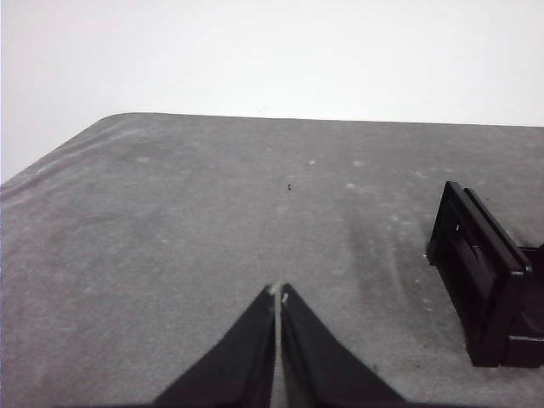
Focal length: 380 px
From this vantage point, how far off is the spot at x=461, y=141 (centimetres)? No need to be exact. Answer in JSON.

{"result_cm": 63}

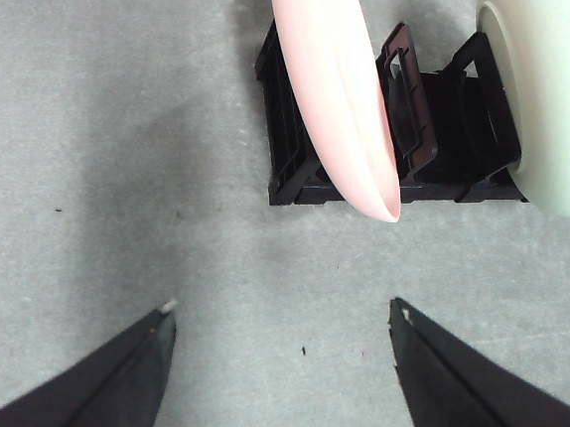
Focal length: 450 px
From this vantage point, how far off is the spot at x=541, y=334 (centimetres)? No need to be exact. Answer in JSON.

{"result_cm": 36}

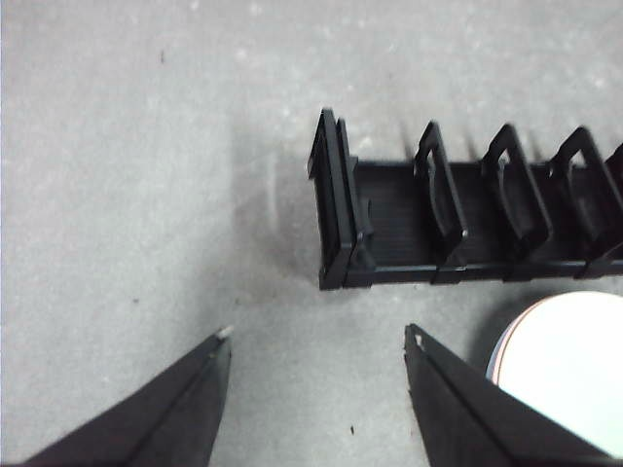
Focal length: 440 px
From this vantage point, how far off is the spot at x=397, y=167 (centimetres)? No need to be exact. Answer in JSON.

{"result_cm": 40}

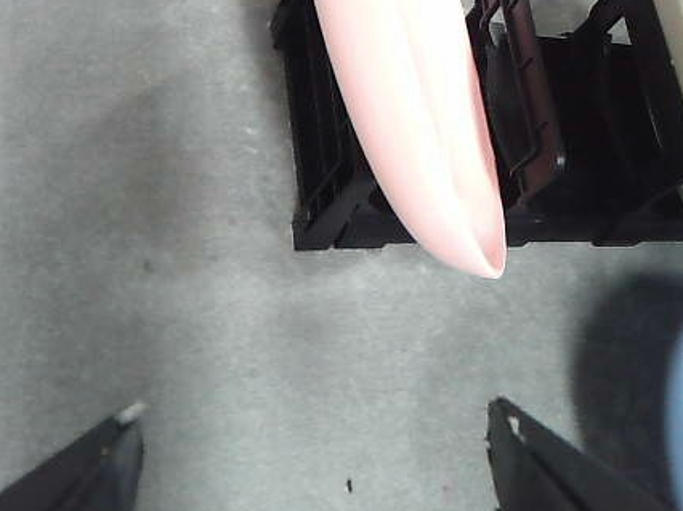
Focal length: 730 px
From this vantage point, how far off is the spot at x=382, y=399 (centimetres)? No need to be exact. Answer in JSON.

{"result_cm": 32}

